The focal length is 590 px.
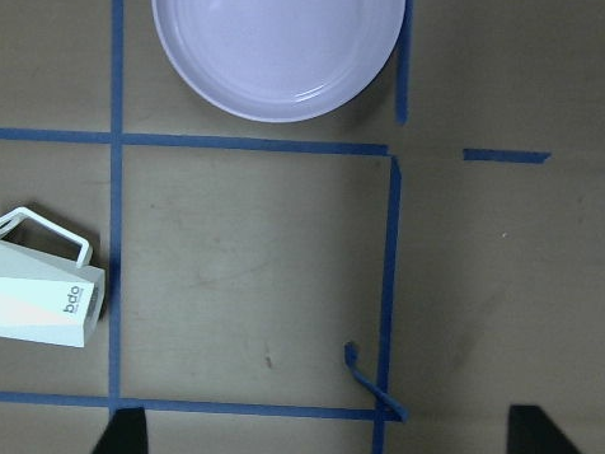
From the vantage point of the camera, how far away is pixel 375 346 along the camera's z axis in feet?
1.753

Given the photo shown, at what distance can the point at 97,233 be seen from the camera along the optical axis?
0.510m

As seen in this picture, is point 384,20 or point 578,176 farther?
point 578,176

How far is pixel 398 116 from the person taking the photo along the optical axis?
496 millimetres

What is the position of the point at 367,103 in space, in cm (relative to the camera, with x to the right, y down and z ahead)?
(5.5, -10.4, 49.4)

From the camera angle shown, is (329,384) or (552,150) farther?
(329,384)

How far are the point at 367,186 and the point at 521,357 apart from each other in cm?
20.9

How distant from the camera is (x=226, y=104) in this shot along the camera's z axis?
472mm

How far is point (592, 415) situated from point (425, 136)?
0.983 feet

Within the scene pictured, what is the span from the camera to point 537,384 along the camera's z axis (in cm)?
54.4

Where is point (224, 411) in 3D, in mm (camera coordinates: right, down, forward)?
(-71, 168, 543)

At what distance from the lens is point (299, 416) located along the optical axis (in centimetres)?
54.4

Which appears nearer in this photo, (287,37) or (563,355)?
(287,37)

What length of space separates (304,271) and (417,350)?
125mm

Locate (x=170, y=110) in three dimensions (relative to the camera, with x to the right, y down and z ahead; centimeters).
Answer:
(-11.2, -9.9, 49.2)

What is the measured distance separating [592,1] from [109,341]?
505mm

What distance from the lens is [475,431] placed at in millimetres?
551

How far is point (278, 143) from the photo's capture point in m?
0.499

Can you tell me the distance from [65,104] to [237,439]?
0.335 m

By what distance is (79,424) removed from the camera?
1.781 ft

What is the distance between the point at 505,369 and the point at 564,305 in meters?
0.077
